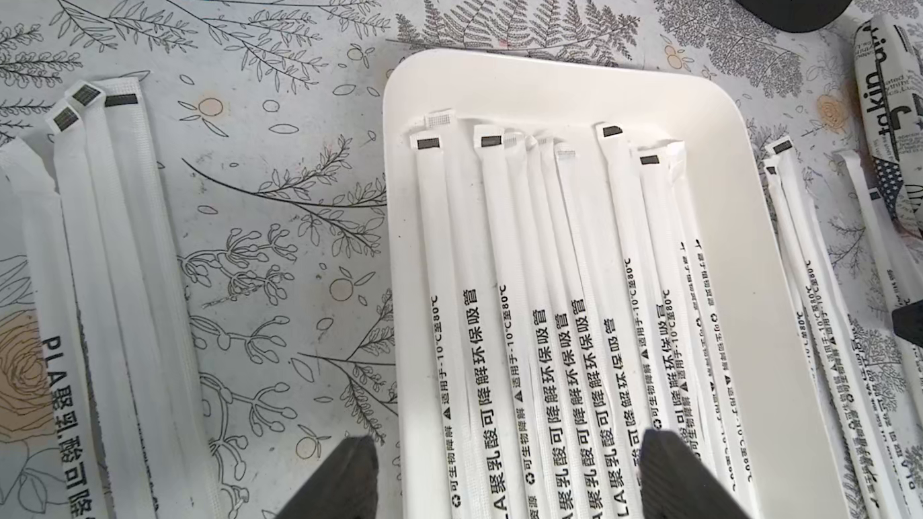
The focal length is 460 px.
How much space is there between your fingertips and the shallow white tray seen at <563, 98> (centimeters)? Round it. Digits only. 17
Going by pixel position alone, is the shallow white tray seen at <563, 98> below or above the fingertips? above
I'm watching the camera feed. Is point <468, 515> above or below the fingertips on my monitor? below
